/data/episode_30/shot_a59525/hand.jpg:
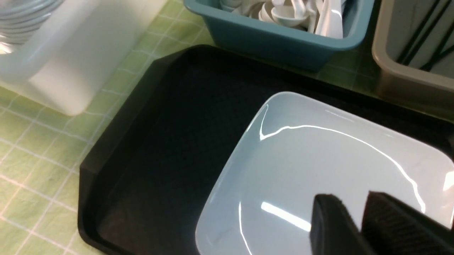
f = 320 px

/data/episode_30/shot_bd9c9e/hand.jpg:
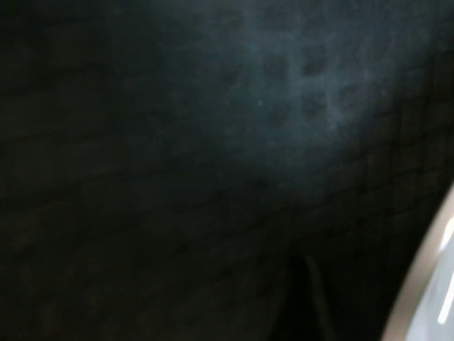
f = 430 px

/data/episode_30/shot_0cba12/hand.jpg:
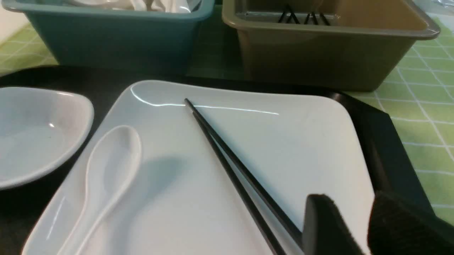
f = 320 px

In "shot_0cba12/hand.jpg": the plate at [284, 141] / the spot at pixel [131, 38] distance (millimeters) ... 207
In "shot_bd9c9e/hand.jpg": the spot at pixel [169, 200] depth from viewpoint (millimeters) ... 96
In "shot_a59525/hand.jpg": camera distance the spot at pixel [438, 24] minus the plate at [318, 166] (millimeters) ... 105
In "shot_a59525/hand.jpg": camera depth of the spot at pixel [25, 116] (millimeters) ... 441
